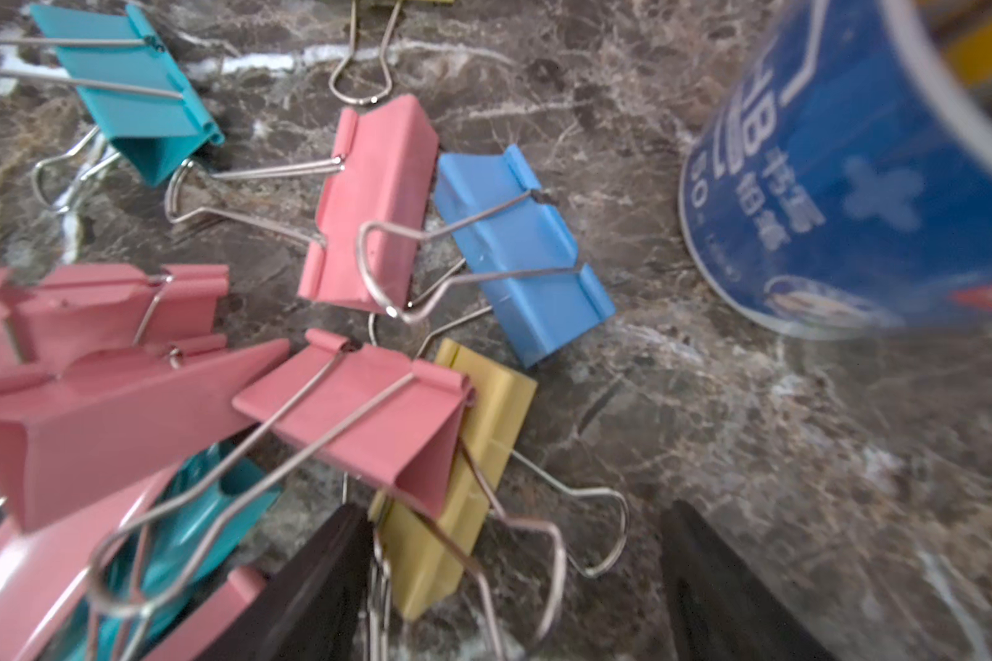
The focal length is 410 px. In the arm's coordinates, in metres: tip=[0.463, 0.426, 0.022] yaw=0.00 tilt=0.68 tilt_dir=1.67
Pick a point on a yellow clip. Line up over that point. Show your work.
Yellow clip: at (460, 472)
Going straight down, the gripper lands at: (514, 515)
Offset right in the picture ≈ -0.012 m
Offset up in the picture ≈ 0.013 m
Picture right, in the arm's axes = (cos(yaw), sin(yaw)) = (cos(0.00), sin(0.00)) = (1.000, 0.000)
Picture up, in the arm's axes = (-sin(yaw), cos(yaw)) = (0.000, 1.000)
Move = offset right × picture right + offset up × picture up = -0.012 × (1.000, 0.000) + 0.013 × (0.000, 1.000) = (-0.012, 0.013) m
New position = tip + move = (0.463, 0.426) + (-0.012, 0.013) = (0.451, 0.439) m
Distance to move = √((-0.012)² + 0.013²) = 0.018 m
Lined up already (within 0.02 m)? 0.018 < 0.02, so yes
